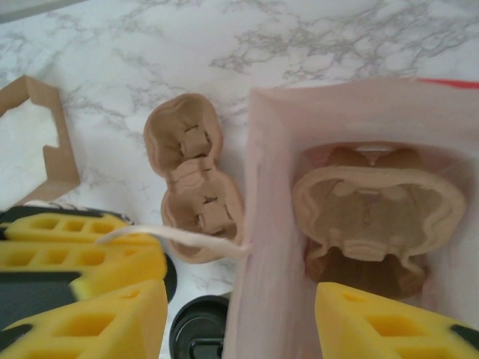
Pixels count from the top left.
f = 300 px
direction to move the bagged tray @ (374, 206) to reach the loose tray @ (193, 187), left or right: left
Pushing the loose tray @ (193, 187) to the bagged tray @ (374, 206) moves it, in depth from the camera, closer
